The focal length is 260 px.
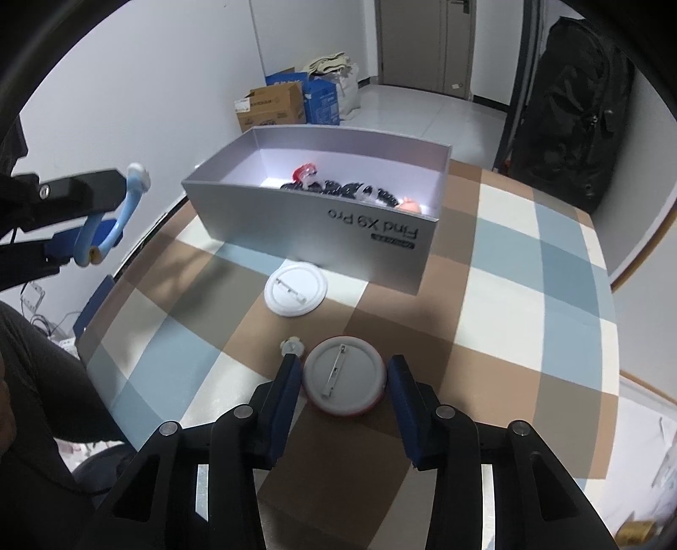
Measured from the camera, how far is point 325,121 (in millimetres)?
1120

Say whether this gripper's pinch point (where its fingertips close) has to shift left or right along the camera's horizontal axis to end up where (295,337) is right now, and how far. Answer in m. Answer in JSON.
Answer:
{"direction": "left", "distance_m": 0.030}

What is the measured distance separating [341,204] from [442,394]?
0.112 metres

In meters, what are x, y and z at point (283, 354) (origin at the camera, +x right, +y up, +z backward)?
(-0.035, -0.034, -0.142)

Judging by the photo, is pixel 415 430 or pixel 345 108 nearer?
pixel 415 430

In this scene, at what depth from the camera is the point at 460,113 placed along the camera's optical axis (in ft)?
4.564

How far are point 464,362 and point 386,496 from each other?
0.278 ft

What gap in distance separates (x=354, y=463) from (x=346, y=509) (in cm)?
2.6

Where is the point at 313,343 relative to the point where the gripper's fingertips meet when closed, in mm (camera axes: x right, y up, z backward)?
(-20, 8, -19)

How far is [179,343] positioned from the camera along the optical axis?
15.1 centimetres

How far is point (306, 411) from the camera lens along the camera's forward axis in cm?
12.7

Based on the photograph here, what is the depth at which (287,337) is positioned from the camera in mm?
151

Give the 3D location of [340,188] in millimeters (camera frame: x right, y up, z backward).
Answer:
(-5, 89, -206)

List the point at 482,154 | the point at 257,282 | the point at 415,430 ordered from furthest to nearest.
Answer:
the point at 482,154 → the point at 257,282 → the point at 415,430

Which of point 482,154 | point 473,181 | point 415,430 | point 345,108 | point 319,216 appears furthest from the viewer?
point 345,108

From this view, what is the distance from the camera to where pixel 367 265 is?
155mm

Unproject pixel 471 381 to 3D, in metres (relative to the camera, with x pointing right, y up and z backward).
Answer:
(0.070, -0.049, -0.127)

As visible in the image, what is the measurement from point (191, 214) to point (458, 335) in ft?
0.868

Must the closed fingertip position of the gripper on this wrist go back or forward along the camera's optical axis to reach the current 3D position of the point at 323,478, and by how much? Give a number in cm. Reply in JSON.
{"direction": "back", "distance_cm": 2.3}

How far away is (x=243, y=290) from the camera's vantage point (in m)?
0.172

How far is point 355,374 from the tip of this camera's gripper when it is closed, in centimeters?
1.5

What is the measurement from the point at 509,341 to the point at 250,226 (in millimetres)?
187

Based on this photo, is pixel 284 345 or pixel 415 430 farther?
pixel 284 345

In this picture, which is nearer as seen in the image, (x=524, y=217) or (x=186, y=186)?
(x=186, y=186)

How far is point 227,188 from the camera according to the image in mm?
142

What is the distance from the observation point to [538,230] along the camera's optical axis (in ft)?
0.615

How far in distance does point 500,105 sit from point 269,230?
8.004 feet
